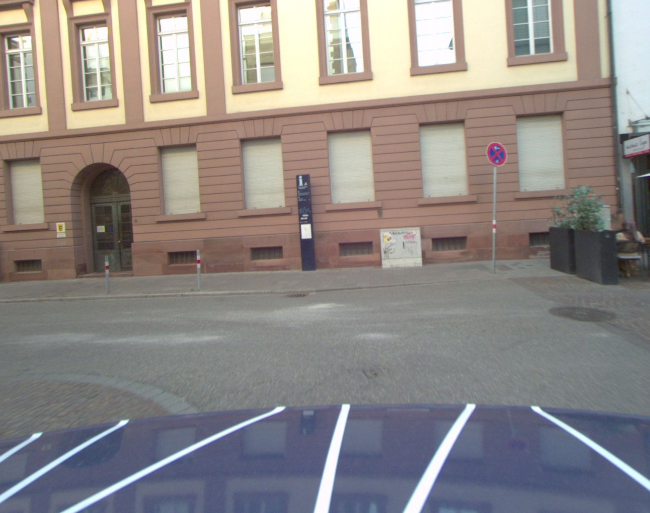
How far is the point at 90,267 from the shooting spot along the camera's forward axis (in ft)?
42.9

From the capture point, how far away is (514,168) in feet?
32.3

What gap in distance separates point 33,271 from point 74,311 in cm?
563

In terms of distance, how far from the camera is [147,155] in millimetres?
11595

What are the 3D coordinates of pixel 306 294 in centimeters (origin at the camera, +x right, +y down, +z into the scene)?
(-39, 86, 889)

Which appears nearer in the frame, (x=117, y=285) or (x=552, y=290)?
(x=552, y=290)

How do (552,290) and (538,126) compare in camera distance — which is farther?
(538,126)

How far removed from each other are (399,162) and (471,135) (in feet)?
7.04

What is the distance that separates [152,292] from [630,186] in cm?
1314

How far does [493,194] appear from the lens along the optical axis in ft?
32.9

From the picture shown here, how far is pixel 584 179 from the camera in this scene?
954 centimetres

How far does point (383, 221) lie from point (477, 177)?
2943 millimetres

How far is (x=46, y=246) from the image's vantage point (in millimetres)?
12608

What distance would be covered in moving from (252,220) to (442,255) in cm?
575

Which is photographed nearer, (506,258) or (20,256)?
(506,258)

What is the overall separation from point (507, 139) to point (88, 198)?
1353 centimetres

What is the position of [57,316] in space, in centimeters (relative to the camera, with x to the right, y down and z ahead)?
(-573, 124, 852)

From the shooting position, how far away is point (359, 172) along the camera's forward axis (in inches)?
425

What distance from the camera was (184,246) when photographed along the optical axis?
11.8 meters

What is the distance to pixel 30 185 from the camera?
1271 cm

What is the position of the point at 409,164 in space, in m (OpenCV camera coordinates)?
(2.45, -2.64, 10.27)

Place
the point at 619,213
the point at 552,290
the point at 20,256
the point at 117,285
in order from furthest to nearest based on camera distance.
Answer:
the point at 20,256 > the point at 117,285 > the point at 619,213 > the point at 552,290

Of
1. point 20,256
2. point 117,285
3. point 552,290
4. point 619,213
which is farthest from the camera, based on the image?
point 20,256
